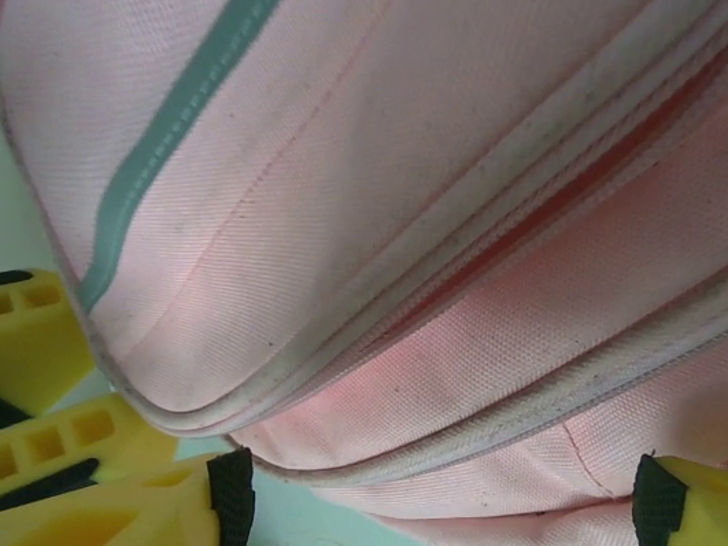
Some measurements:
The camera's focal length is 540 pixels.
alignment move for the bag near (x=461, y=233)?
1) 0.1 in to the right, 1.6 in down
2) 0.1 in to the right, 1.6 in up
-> 2
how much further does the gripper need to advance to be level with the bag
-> 0.6 in
